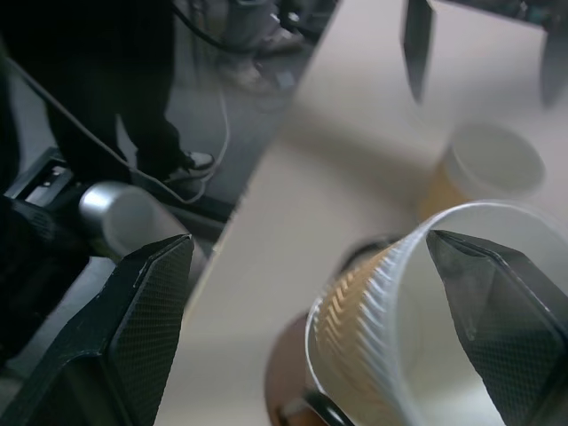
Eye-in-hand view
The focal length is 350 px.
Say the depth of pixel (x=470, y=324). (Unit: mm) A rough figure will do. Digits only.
81
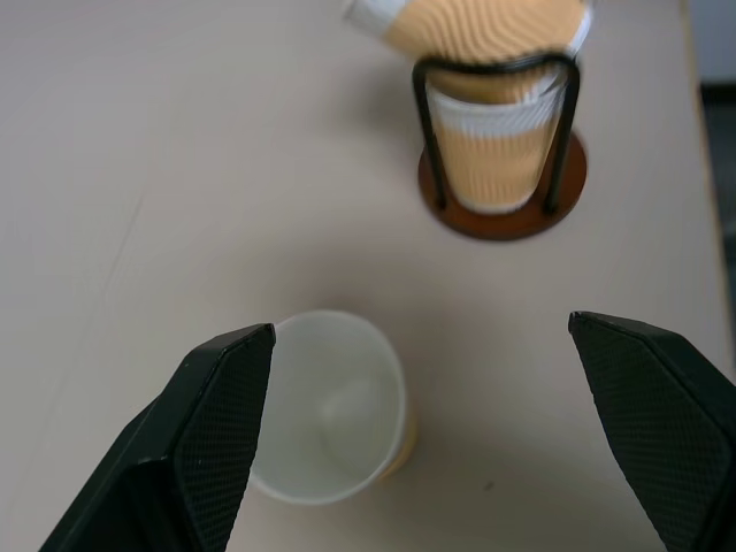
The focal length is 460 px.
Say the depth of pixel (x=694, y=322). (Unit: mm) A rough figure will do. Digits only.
236
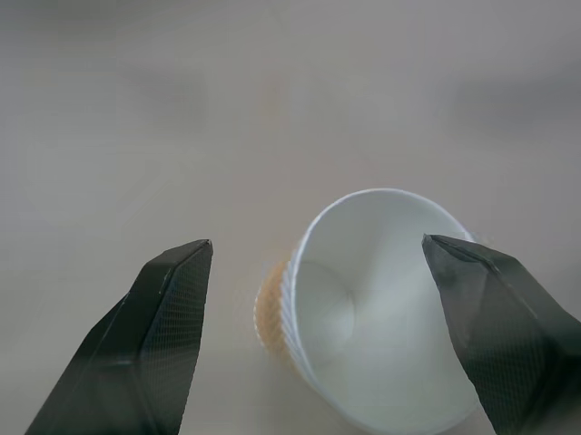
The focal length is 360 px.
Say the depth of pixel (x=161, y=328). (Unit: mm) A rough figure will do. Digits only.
65
